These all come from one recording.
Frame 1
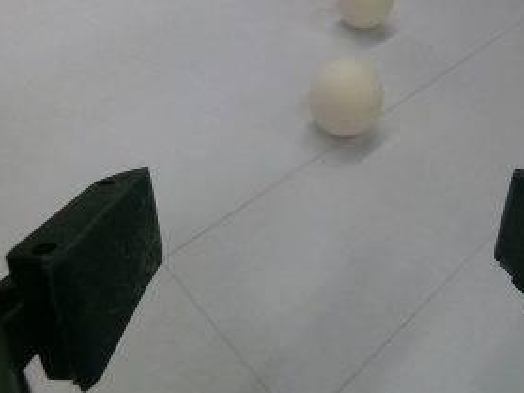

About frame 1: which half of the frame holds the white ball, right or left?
Right.
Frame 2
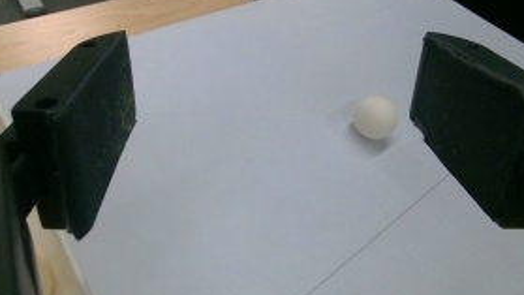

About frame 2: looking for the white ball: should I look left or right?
Right.
